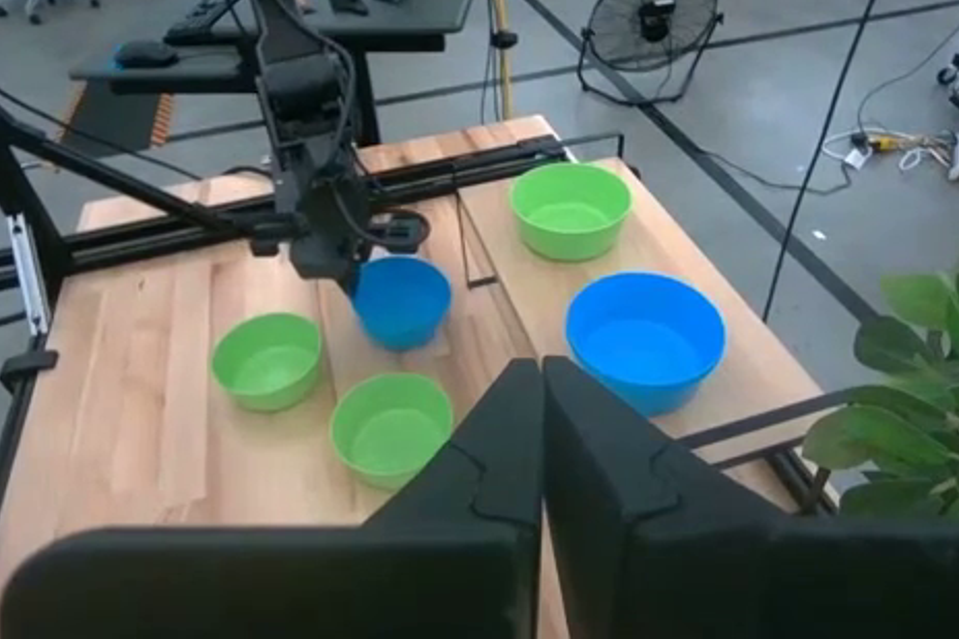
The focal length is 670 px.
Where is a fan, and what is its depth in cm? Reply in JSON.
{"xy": [656, 17], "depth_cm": 282.9}
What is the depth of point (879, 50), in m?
3.23
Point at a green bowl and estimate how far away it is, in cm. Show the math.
Position in the image: (569, 197)
Endpoints: (513, 211), (629, 211)
Size in the image = 629 - 513 = 116 px
Real size ~ 11.5 cm
Depth = focal length * real size / size in the image = 670 * 11.5 / 116 = 66.4 cm
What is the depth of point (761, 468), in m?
0.57
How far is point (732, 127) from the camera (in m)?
2.76
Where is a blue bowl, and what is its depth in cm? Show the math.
Position in the image: (645, 331)
Endpoints: (585, 287), (701, 377)
Size in the image = sqrt((701 - 585)**2 + (377 - 287)**2) = 147 px
Real size ~ 11.5 cm
Depth = focal length * real size / size in the image = 670 * 11.5 / 147 = 52.4 cm
